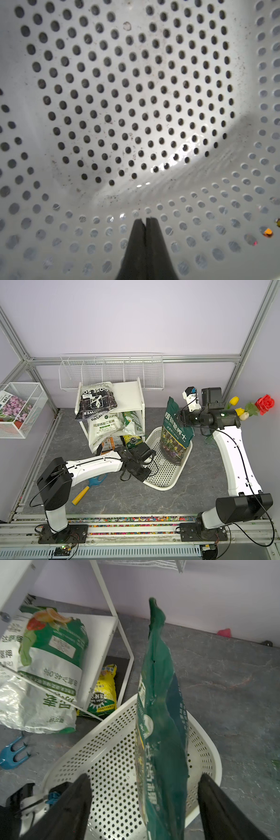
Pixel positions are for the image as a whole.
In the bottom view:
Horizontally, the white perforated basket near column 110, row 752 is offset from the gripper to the left.
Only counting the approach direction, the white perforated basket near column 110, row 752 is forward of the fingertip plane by ten inches.
